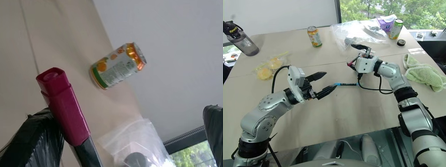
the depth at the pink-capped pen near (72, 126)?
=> 76 millimetres.
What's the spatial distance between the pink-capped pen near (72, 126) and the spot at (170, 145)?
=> 671 millimetres.
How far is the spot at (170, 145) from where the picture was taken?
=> 678 millimetres.
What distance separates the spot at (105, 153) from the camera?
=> 300 millimetres.
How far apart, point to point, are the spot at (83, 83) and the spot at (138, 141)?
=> 144 millimetres.
